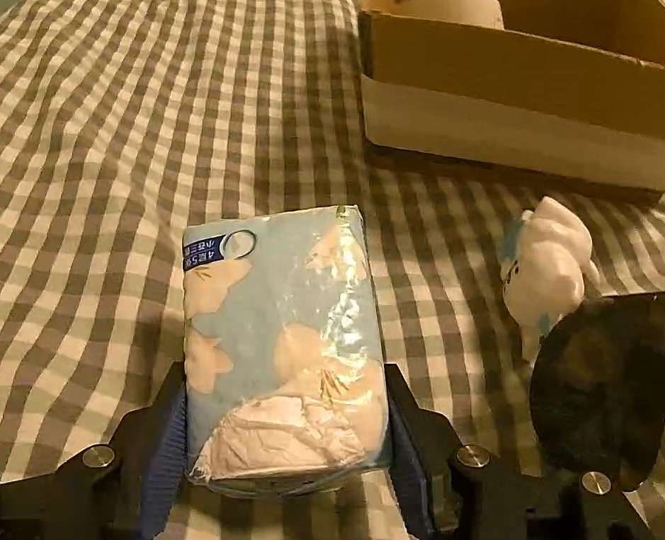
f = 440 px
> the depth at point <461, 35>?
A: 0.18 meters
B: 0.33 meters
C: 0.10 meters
A
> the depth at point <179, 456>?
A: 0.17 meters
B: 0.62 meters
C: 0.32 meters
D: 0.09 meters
D
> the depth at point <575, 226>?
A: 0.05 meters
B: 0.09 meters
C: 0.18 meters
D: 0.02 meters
C
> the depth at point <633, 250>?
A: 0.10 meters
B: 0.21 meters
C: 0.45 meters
B
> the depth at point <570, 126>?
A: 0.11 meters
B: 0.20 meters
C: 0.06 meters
B
